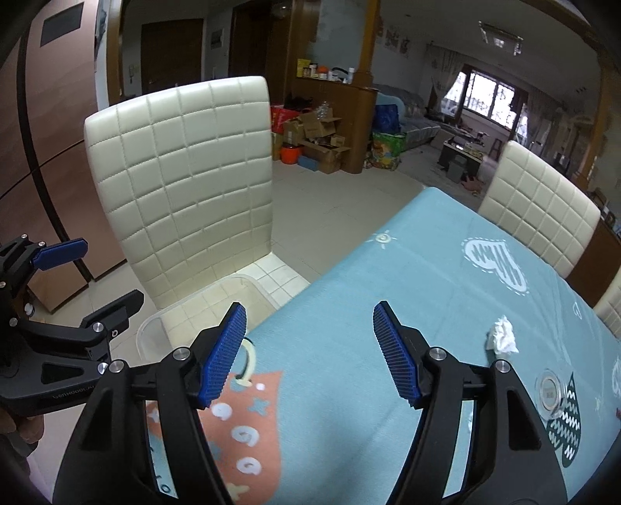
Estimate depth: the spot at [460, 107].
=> Approximately 395.1 cm
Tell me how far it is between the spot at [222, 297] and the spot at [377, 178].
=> Approximately 206.1 cm
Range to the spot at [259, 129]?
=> Approximately 46.2 cm
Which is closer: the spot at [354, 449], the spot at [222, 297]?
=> The spot at [354, 449]
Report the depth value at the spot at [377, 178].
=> Approximately 223.3 cm
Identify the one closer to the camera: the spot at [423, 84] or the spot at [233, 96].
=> The spot at [233, 96]
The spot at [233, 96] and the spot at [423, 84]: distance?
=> Approximately 580.3 cm
